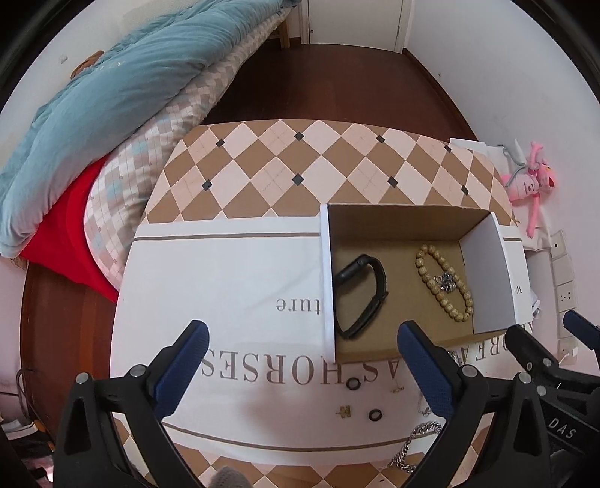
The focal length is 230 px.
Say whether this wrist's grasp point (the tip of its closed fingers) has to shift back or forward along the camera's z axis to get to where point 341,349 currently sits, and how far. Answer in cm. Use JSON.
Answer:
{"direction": "forward", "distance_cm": 7.3}

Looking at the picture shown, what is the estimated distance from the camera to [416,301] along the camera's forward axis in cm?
21.6

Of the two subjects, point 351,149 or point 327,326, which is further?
point 351,149

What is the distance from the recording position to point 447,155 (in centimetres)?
28.9

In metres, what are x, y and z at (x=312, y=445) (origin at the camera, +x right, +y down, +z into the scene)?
(0.011, 0.188, 0.169)

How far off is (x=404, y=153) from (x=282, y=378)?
1.072 feet

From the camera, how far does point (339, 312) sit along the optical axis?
0.216 metres

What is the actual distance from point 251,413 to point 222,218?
0.713ft

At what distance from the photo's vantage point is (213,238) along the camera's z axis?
0.823 feet

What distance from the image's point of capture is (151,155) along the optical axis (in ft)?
1.037

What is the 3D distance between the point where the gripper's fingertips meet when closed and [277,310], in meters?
0.095

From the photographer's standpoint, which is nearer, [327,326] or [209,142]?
[327,326]

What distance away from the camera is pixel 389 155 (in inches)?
11.32

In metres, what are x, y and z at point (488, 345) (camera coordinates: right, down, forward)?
(0.222, 0.107, 0.191)

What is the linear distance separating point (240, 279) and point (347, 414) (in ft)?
0.577

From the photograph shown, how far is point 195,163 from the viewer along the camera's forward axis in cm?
29.7

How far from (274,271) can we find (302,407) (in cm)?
14.1

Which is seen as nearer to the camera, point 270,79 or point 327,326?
point 327,326

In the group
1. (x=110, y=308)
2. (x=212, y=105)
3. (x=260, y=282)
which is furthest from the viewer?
(x=110, y=308)

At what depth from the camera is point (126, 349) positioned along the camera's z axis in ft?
0.670

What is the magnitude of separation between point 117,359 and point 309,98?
4.302 ft

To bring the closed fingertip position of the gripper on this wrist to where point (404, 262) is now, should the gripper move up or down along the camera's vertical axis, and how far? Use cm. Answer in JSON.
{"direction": "up", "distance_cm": 2.7}

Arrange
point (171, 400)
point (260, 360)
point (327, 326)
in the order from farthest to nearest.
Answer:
point (260, 360) > point (327, 326) > point (171, 400)

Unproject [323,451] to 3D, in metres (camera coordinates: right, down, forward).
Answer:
(0.022, 0.195, 0.166)

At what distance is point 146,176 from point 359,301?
380mm

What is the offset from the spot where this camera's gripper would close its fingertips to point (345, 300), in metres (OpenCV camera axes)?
(0.044, 0.010, 0.089)

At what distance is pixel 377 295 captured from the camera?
0.680ft
